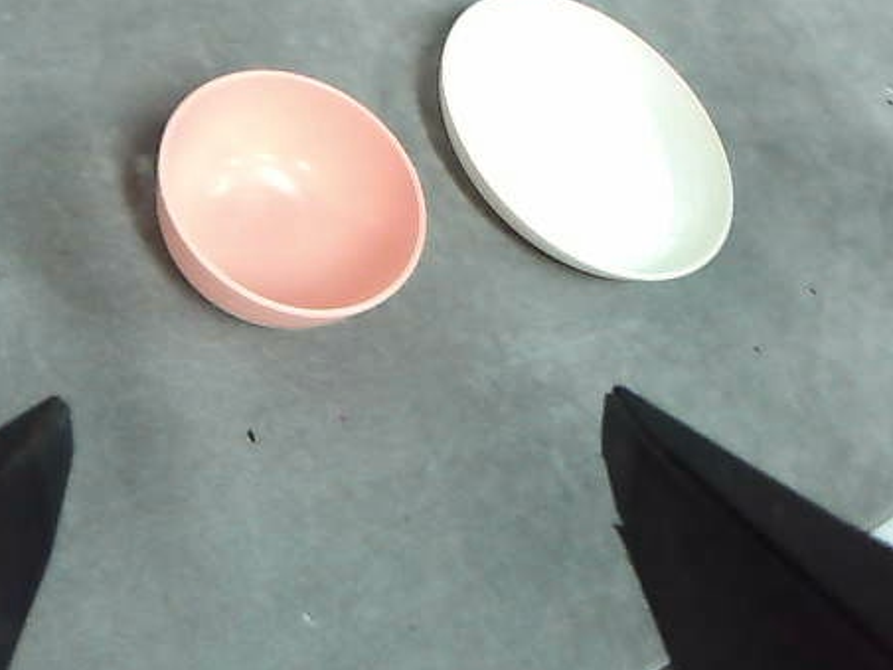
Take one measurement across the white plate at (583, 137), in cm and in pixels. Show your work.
True size ≈ 20.0 cm
Edges: (460, 15), (706, 261)
Size in the image = √((706 - 460)² + (261 - 15)²) = 348 px
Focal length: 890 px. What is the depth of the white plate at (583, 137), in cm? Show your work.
Depth = focal length · true size / size in the image = 890 · 20.0 / 348 = 51.1 cm
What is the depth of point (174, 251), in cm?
36.5
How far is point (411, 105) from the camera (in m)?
0.512
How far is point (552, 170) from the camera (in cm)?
52.5
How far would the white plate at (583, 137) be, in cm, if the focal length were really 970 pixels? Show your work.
Depth = focal length · true size / size in the image = 970 · 20.0 / 348 = 55.7 cm
